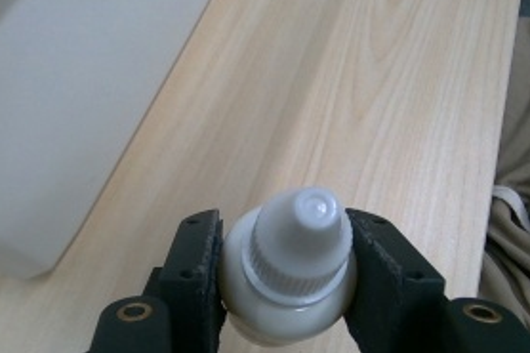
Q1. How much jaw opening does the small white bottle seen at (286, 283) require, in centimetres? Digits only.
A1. 2.9

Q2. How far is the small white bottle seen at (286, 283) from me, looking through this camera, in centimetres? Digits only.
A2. 8.1

